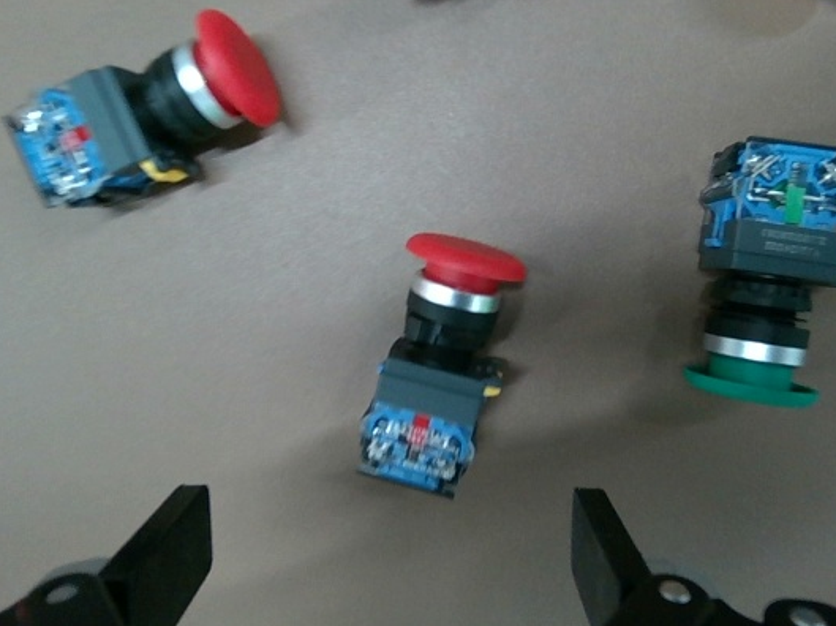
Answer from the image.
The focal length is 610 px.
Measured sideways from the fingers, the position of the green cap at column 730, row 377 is 10 cm to the right.
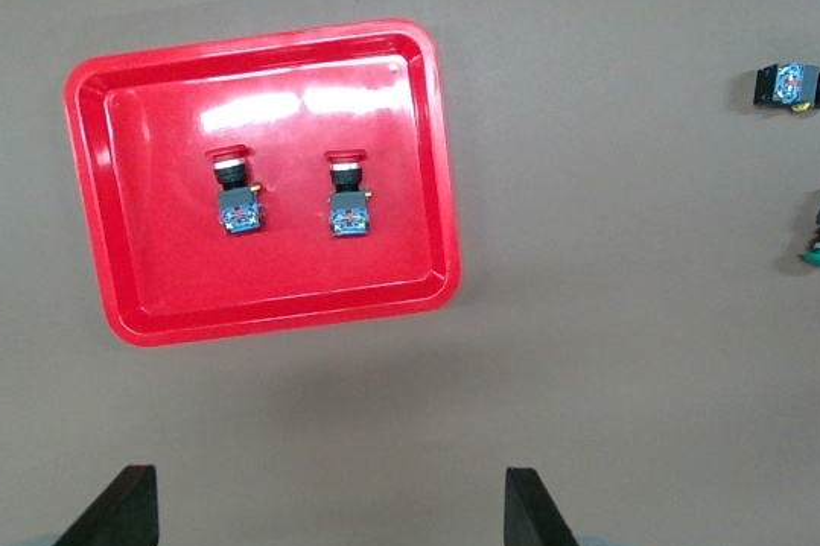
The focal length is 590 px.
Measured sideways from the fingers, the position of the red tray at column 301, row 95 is 5 cm to the left.
